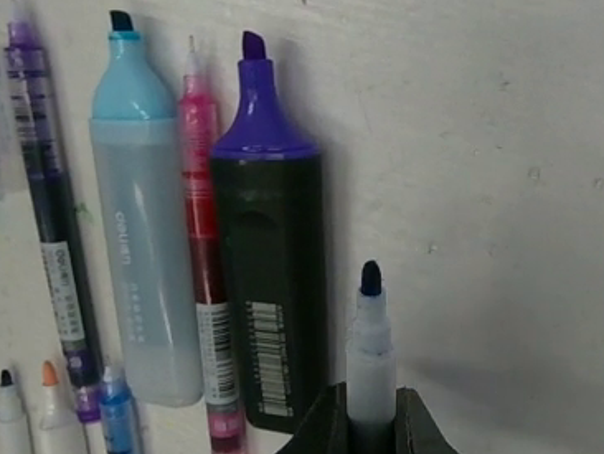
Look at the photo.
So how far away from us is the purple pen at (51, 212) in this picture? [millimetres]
186 mm

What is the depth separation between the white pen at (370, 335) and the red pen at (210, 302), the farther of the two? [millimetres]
58 mm

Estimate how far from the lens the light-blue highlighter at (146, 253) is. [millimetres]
169 mm

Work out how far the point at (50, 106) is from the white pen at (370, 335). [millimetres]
117 mm

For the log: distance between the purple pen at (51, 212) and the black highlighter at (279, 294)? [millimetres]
73 mm

